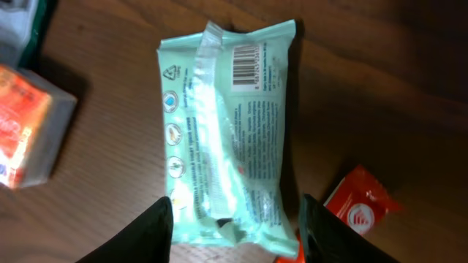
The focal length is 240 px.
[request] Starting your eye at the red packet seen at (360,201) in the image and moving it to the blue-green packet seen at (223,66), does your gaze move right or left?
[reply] Left
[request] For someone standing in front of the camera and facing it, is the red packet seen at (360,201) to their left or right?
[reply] Left
